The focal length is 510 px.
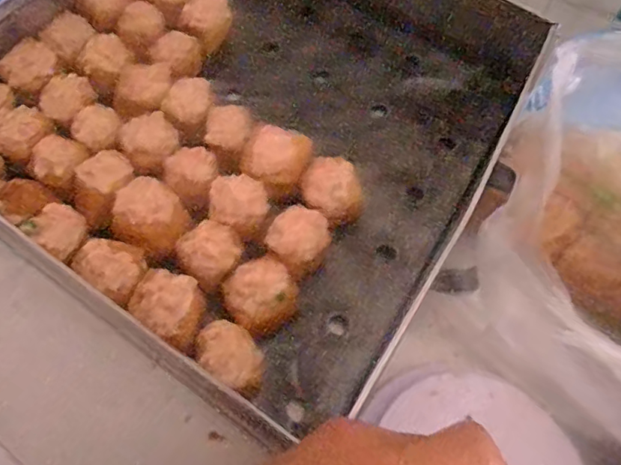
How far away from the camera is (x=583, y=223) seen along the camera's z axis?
429mm

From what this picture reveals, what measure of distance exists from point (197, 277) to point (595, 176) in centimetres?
32.6

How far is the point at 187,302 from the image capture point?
339 millimetres

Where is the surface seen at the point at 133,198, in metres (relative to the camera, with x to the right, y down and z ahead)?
(-0.132, -0.025, 0.365)

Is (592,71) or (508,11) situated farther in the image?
(508,11)

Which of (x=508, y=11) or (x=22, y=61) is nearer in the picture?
(x=22, y=61)

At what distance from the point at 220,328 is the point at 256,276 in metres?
0.043

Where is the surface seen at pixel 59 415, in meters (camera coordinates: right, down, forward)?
(-0.185, 0.133, 0.378)

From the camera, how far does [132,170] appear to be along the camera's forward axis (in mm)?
382

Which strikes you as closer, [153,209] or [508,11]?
[153,209]

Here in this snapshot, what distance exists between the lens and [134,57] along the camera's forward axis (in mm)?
429

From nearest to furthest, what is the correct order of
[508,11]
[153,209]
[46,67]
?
[153,209]
[46,67]
[508,11]

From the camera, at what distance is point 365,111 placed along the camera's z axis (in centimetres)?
48.4

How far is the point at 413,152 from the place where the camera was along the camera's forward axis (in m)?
0.468

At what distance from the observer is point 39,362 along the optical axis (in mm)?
375

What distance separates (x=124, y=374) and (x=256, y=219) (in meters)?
0.150

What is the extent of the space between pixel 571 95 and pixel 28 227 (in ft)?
1.421

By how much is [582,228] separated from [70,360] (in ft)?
1.333

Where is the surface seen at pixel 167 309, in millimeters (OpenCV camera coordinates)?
(-94, 49, 333)

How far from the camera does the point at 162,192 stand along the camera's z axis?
14.63 inches

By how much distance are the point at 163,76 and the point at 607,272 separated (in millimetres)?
390

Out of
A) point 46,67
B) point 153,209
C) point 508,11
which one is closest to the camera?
point 153,209

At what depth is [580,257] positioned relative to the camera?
422mm
